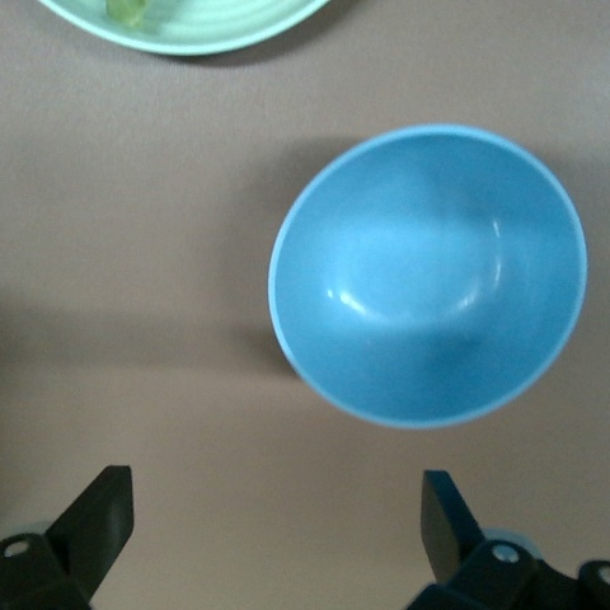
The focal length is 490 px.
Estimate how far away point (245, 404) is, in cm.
29.7
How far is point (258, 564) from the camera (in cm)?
34.2
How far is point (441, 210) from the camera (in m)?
0.246
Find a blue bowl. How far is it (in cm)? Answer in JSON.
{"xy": [427, 276], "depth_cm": 25.9}
